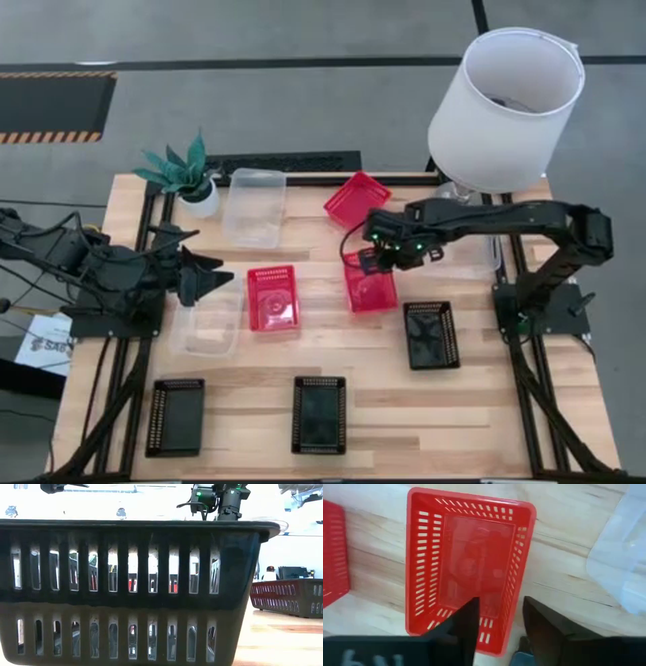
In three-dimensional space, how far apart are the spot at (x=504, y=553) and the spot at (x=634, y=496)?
approx. 0.155 metres

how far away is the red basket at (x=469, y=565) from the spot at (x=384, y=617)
approx. 0.176 metres

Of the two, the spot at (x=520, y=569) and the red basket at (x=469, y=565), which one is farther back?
the red basket at (x=469, y=565)

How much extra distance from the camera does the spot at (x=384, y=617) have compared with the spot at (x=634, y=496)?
approx. 0.089 metres

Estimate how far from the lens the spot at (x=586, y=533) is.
approx. 0.194 metres

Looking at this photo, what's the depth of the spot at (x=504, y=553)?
approx. 0.204 metres

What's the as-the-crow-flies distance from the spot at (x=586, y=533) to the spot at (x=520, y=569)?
approx. 0.120 metres

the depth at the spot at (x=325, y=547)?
approx. 0.209 metres

